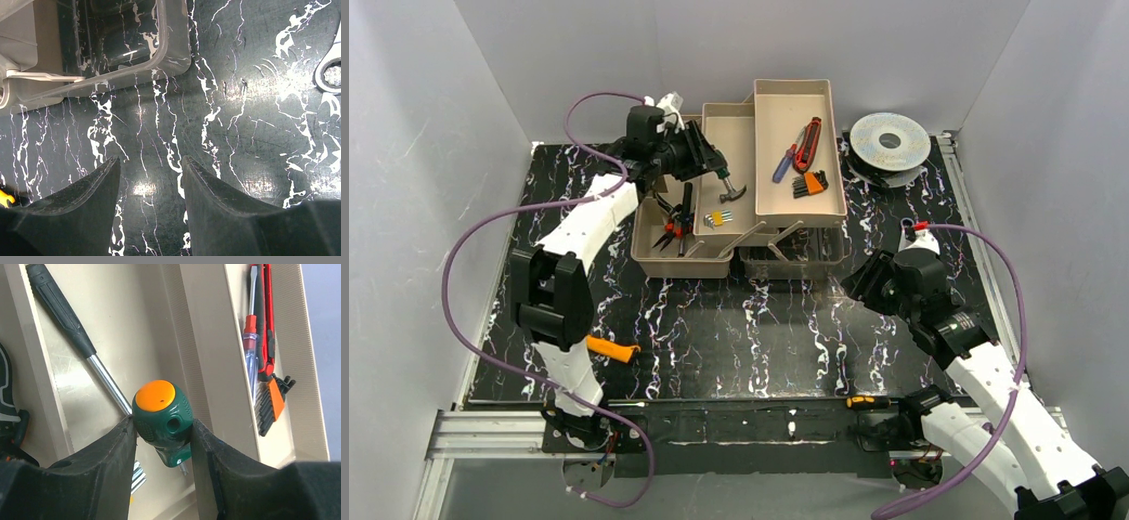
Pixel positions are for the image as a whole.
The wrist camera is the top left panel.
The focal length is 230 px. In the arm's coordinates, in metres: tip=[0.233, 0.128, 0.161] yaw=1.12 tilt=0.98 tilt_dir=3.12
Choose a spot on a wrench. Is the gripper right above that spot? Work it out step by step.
Wrench: at (340, 66)
Spot straight below the gripper: (211, 142)
Error right in the picture ~ 0.122 m
Error up in the picture ~ 0.074 m
Picture right, in the arm's axes = (cos(yaw), sin(yaw)) = (cos(1.12), sin(1.12)) = (0.436, 0.900)
Picture up, in the arm's axes = (-sin(yaw), cos(yaw)) = (-0.900, 0.436)
Move = error right * picture right + error up * picture up = 0.122 * (0.436, 0.900) + 0.074 * (-0.900, 0.436) = (-0.013, 0.142) m
Goal = tip + move = (0.233, 0.128) + (-0.013, 0.142) = (0.220, 0.270) m
Distance to move = sqrt((-0.013)**2 + 0.142**2) = 0.143 m
Lined up (within 0.02 m)? 0.143 >= 0.02, so no
